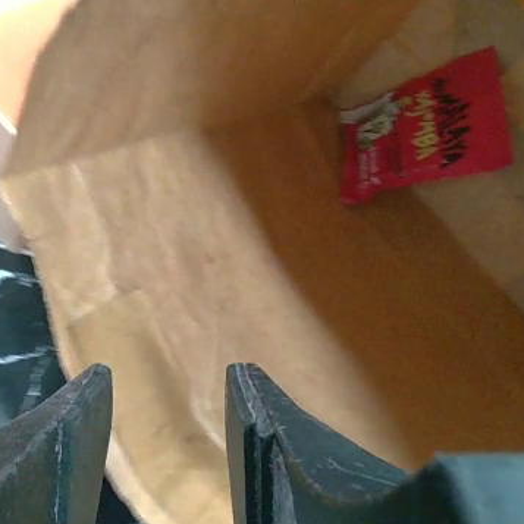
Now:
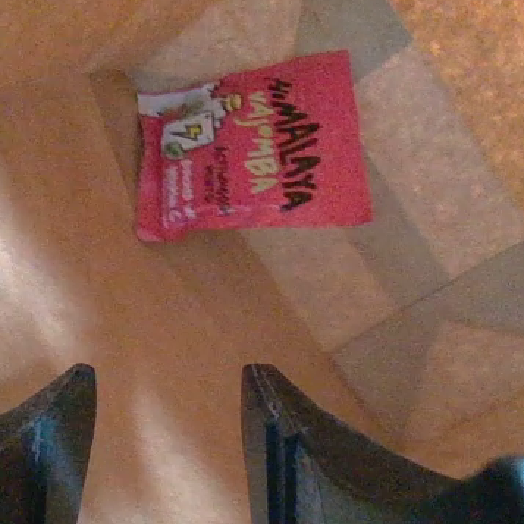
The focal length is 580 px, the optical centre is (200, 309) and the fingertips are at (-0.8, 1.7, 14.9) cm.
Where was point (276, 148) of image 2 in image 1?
[436, 126]
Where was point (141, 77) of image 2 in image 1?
[341, 98]
